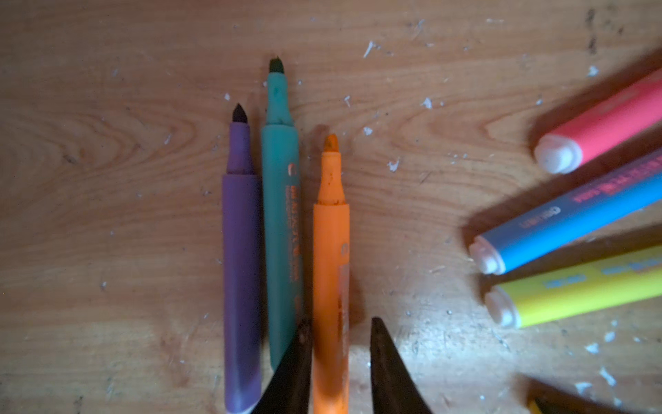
Input: I want to know how far the blue pen at pixel column 573, row 222 is from the camera.
A: 15.6 centimetres
B: 8.5 centimetres
Output: B
Input: how far away is the table at pixel column 108, row 215 from the camera in this shot
A: 11.1 centimetres
B: 36.5 centimetres
C: 6.1 centimetres
D: 20.1 centimetres
Output: A
Input: Give the depth of the yellow pen at pixel column 580, row 290 relative to the camera.
A: 35.7 centimetres
B: 8.8 centimetres
C: 17.7 centimetres
D: 71.9 centimetres
Output: B
Input: Measure the orange pen at pixel column 331, row 268 to the yellow pen at pixel column 580, row 290, straight line.
A: 16.7 centimetres
B: 5.4 centimetres
C: 9.5 centimetres
D: 29.3 centimetres
Output: C
Input: What's the z-distance of the spot at column 381, row 193 from the camera?
A: 6.3 centimetres
B: 10.2 centimetres
Output: B
Input: what is distance between the spot at column 185, row 391 and the green pen at pixel column 278, row 215
A: 18.1 centimetres
B: 10.0 centimetres
Output: B
